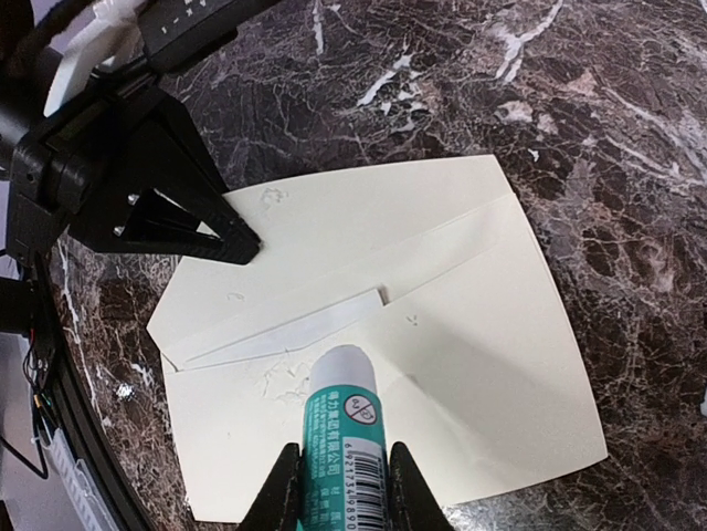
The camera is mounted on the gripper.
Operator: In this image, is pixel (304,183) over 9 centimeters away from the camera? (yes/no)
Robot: yes
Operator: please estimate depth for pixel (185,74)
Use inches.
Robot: 10.8 inches
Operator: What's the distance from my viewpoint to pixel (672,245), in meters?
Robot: 0.106 meters
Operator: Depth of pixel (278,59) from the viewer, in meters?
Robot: 0.220 meters
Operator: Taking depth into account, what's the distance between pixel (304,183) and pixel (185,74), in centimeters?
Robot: 20.6 centimeters
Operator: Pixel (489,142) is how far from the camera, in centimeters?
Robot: 14.8 centimeters
